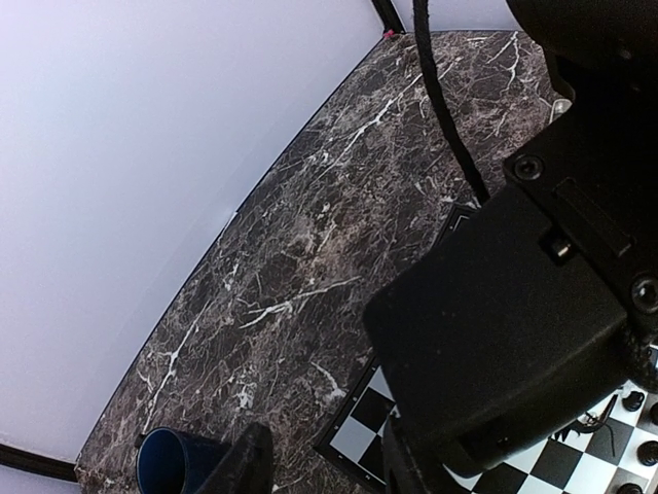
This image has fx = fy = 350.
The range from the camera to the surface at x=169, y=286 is 56.9 centimeters.
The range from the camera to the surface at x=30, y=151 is 35.4 centimeters.
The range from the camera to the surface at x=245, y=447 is 7.5 centimeters.
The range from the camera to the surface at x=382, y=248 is 39.1 centimeters.
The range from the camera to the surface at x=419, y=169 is 42.3 centimeters.
